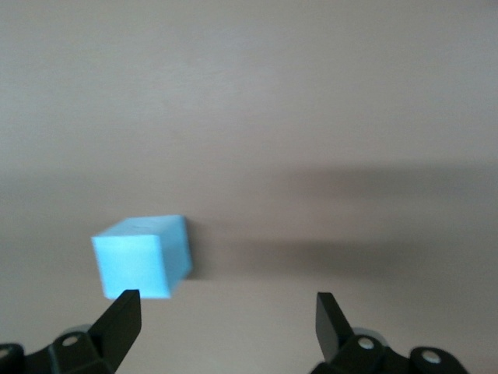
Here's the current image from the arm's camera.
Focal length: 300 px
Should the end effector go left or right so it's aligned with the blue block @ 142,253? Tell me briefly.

Should be left.

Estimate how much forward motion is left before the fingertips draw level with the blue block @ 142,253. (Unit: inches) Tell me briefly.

Approximately 3.2 inches.

